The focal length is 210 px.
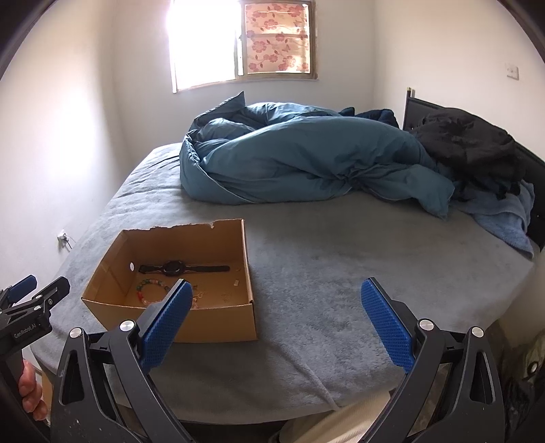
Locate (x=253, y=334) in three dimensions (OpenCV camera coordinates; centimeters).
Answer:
(-3.9, 17.1, 29.4)

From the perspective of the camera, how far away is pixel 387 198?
69.9 cm

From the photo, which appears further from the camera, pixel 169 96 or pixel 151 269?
pixel 169 96

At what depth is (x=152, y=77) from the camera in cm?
135.1

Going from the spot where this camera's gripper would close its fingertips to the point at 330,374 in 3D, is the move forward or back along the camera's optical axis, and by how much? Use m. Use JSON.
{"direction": "forward", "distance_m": 0.118}

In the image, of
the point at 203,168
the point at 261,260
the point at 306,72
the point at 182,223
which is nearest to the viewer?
the point at 261,260

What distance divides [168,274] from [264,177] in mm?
418

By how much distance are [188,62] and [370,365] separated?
2.321 metres

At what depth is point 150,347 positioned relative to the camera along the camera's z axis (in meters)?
0.063

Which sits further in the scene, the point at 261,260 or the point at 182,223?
the point at 182,223

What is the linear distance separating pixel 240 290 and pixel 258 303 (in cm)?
4.8

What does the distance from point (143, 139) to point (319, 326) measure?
2.259m

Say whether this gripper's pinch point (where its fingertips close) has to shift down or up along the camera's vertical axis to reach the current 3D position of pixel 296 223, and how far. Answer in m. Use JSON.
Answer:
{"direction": "up", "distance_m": 0.039}

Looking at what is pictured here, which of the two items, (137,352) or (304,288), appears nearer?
(137,352)

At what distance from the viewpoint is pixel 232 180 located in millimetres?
671

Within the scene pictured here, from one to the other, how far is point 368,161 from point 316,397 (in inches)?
28.29

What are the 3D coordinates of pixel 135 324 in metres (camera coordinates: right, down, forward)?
(-0.059, 0.042, 0.065)

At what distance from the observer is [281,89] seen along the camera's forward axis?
1.687m

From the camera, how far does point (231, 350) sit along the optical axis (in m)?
0.290

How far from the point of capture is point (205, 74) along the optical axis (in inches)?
60.02

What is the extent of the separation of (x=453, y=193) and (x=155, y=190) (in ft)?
4.254

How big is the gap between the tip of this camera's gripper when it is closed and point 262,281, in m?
0.307

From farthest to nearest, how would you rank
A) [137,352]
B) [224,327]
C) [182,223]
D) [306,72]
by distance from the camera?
[306,72]
[182,223]
[224,327]
[137,352]

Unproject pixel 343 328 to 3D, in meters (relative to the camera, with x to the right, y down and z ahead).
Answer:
(0.114, 0.180, 0.319)

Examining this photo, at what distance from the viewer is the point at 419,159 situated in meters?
0.685

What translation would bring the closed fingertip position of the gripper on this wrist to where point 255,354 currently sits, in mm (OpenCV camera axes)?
(-36, 170, 155)

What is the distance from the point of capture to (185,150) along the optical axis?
0.736 metres
